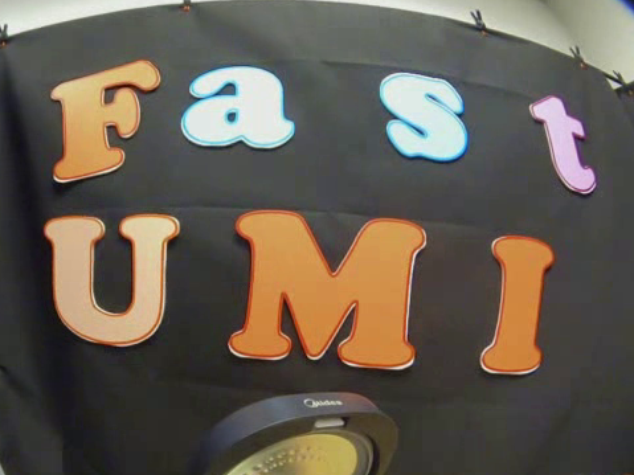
Please tell me the depth of the spot at <432, 324> as seen from the camera. I need it in metres. Its depth is about 0.828 m.
Depth to the spot at <371, 270>, please. I need it in metres. About 0.830 m from the camera.
Which would the camera see as farther away: the spot at <105, 52> or the spot at <356, 368>? The spot at <105, 52>, by depth.
Estimate the distance from the camera to the spot at <174, 244>. I need it in metres. About 0.837 m.
Kindly provide the distance between the spot at <174, 244> and the spot at <105, 52>. I need it in metres. roughly 0.623 m
